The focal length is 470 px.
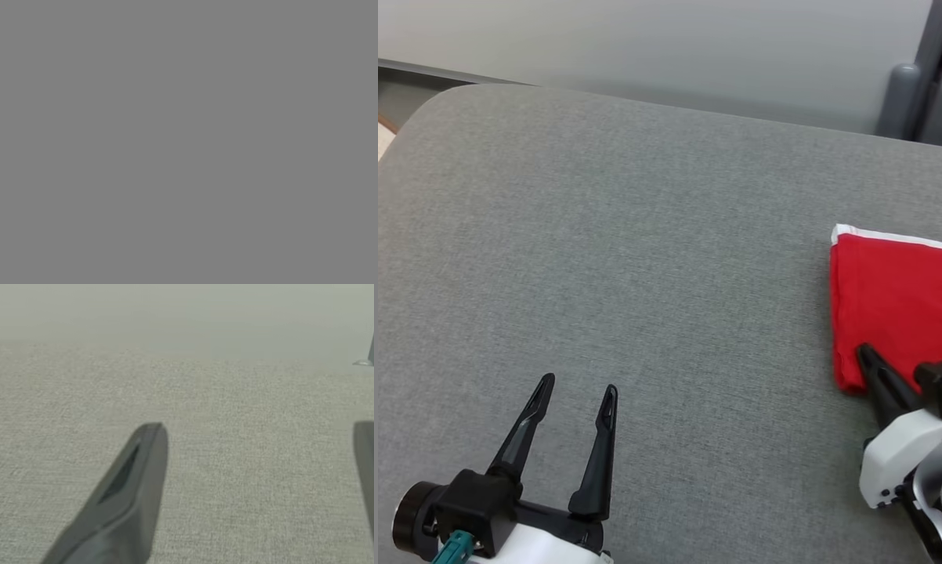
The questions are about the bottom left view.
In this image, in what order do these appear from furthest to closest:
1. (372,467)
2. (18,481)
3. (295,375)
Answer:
(295,375), (18,481), (372,467)

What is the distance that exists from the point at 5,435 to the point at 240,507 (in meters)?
0.172

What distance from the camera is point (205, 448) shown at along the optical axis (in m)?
0.324

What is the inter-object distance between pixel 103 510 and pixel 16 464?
0.248 m

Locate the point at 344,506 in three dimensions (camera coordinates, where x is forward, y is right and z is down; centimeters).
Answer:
(27.2, 9.4, 5.0)

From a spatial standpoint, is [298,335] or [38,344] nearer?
[38,344]

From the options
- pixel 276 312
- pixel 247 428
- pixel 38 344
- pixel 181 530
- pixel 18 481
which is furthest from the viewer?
pixel 276 312

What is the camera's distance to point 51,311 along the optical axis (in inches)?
33.03

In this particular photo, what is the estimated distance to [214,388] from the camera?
0.406 meters

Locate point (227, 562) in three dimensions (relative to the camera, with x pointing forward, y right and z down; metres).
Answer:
(0.243, 0.021, 0.071)

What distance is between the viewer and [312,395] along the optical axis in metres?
0.396

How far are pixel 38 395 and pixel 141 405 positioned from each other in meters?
0.082

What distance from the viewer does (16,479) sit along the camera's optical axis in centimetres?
30.2

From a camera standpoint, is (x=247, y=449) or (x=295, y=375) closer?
(x=247, y=449)

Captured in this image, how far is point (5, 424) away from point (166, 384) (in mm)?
127

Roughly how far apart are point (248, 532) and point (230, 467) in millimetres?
58

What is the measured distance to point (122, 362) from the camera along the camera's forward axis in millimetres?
455

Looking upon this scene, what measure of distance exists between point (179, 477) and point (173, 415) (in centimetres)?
7.5

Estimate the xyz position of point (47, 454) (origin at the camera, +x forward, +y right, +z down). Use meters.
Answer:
(0.323, -0.088, 0.019)

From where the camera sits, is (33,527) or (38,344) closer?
(33,527)

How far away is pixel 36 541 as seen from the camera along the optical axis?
261 mm

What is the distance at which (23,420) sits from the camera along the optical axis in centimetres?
36.1

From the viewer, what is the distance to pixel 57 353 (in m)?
0.478
